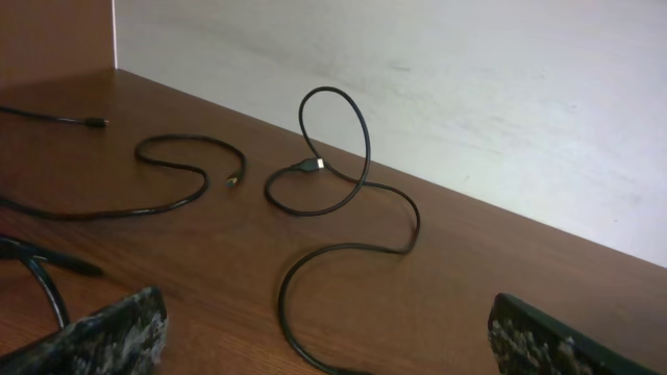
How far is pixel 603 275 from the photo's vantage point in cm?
51.9

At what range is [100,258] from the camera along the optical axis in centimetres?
28.8

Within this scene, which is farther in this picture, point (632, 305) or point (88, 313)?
point (632, 305)

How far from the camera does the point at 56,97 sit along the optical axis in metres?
0.501

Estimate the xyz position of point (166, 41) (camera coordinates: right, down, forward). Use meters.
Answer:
(-0.310, -0.271, 0.618)

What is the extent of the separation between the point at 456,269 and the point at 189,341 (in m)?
0.316

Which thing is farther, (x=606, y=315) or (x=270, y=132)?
(x=270, y=132)

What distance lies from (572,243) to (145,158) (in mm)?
685

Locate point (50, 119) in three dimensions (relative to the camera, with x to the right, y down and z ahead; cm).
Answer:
(-37.8, -9.2, 44.5)

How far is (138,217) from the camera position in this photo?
13.50 inches

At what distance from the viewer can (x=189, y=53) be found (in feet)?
2.030

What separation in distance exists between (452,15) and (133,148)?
0.494m

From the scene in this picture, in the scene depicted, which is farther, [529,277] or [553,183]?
[553,183]

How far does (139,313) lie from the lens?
8.0 centimetres

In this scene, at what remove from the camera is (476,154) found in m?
0.588

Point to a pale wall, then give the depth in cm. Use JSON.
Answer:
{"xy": [470, 94], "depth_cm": 54.7}

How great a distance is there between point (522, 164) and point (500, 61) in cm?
17.8

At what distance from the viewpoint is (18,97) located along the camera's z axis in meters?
0.468
